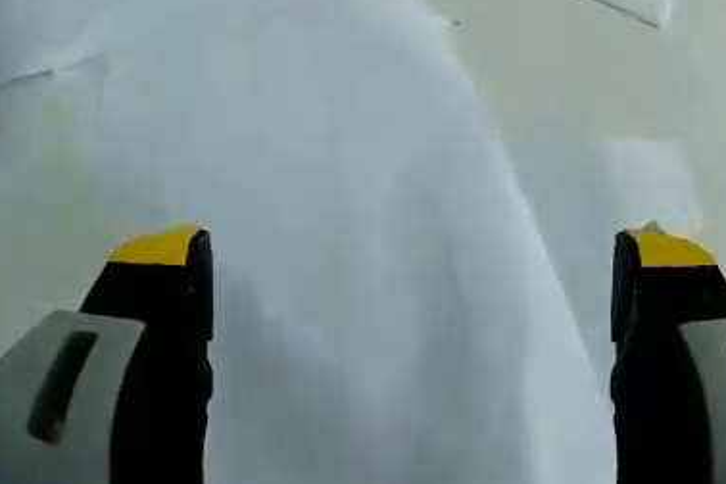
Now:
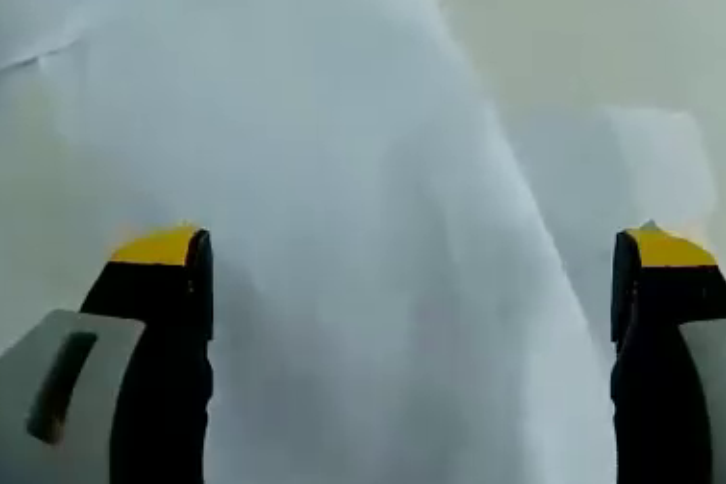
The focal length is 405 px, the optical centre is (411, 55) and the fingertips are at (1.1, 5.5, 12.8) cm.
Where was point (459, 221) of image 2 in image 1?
[460, 239]
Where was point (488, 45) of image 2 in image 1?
[492, 76]
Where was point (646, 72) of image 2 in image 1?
[641, 104]
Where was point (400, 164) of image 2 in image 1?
[406, 185]
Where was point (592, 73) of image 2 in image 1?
[590, 106]
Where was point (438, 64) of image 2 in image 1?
[445, 93]
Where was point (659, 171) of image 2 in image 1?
[653, 196]
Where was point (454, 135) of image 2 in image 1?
[458, 160]
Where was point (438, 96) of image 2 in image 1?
[444, 123]
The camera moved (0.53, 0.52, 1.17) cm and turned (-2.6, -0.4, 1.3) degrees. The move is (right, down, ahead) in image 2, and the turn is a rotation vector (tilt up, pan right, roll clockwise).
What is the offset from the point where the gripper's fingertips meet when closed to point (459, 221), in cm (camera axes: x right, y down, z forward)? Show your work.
In image 1: (460, 239)
Lens distortion: too large to triangulate
Depth by eye ≈ 13.3 cm
Right of the camera ≈ 1.7 cm
Down from the camera ≈ 5.8 cm
Offset = (right, down, depth) − fingertips = (1.7, 5.8, 13.3) − (1.1, 5.5, 12.8) = (0.6, 0.3, 0.5) cm
Between the fingers? maybe
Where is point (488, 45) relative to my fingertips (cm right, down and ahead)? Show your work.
In image 1: (492, 76)
Lens distortion: small
Corrected for the turn = (492, 76) rotated by (2.6, 0.4, -1.3) degrees = (495, 56)
Shift in y = 56 − 45 = 11 px
Pixels from centre = 56 − 55 = 1 px
Depth = (focal length × move down − pixels from centre × move ahead) / shift = (405 × 0.52 − 1 × 1.17) / 11 = (210.6 − 1.17) / 11 = 209.43 / 11 = 19.0 cm
Right of the camera = (x − centre x) × depth / focal length = (488 − 411) × 19.0 / 405 = 3.6 cm
Down from the camera = (y − centre y) × depth / focal length = (45 − 55) × 19.0 / 405 = -0.5 cm
Offset = (right, down, depth) − fingertips = (3.6, -0.5, 19.0) − (1.1, 5.5, 12.8) = (2.5, -6.0, 6.2) cm
Between the fingers? no
